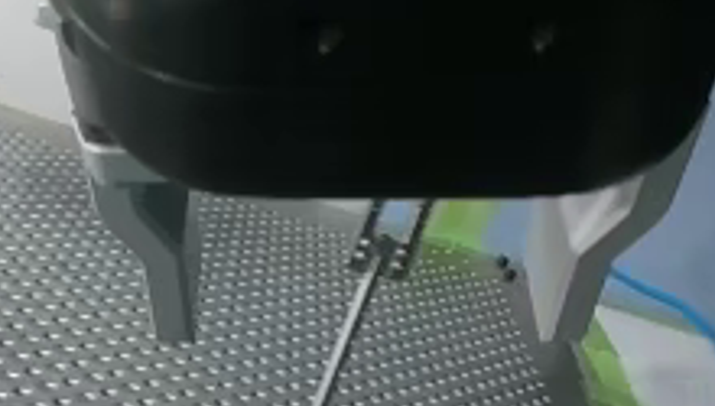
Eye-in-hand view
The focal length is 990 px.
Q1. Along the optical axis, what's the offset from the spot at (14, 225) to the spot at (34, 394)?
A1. -16.9 centimetres

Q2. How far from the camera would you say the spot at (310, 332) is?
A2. 64.5 centimetres

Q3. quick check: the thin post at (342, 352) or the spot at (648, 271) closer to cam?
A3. The thin post at (342, 352)

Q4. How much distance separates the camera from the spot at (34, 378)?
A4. 48.7 centimetres

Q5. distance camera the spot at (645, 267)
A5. 110.9 centimetres

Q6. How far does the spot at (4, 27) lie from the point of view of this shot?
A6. 127.2 centimetres

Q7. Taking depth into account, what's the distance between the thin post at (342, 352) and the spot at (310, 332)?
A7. 14.1 centimetres

